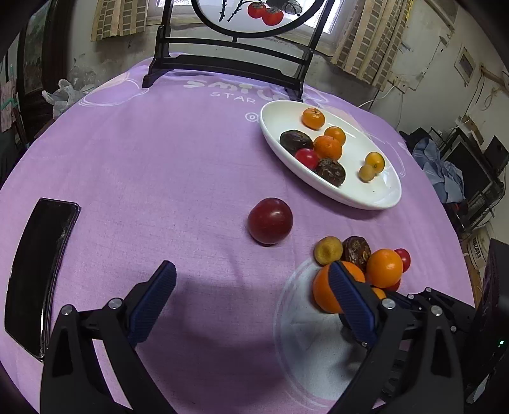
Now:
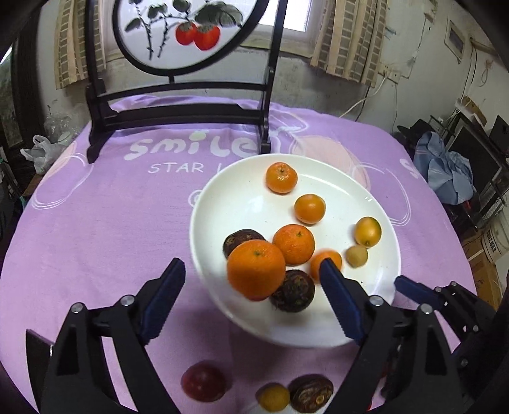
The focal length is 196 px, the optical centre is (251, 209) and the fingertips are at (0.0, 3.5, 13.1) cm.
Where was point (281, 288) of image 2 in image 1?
[323, 164]
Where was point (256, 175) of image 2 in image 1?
[295, 114]
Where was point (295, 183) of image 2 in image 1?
[323, 124]
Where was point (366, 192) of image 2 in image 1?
[373, 143]
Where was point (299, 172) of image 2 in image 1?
[324, 120]
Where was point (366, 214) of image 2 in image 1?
[373, 150]
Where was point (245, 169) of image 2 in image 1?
[288, 106]
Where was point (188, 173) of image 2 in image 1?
[243, 102]
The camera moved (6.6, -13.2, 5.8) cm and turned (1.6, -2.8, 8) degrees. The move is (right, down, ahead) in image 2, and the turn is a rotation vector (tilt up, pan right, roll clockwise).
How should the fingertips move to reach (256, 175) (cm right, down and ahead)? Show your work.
Match in image 1: (295, 114)
Lens distortion: too large to triangulate
Depth ≈ 26.6 cm
Right of the camera = (x - centre x) × depth / focal length = (256 - 251) × 26.6 / 196 = 0.7 cm
Down from the camera = (y - centre y) × depth / focal length = (175 - 209) × 26.6 / 196 = -4.6 cm
From the fingertips = (right, down, depth) - fingertips = (0.7, -4.6, 26.6) - (0.0, 3.5, 13.1) = (0.7, -8.1, 13.5) cm
If I closed now, would that point be between the fingertips? no
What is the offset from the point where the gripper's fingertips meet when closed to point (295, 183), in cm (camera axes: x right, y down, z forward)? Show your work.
Match in image 1: (323, 124)
Lens distortion: too large to triangulate
Depth ≈ 25.9 cm
Right of the camera ≈ 6.0 cm
Down from the camera ≈ -3.5 cm
From the fingertips = (right, down, depth) - fingertips = (6.0, -3.5, 25.9) - (0.0, 3.5, 13.1) = (6.0, -7.0, 12.8) cm
If I closed now, would that point be between the fingertips? no
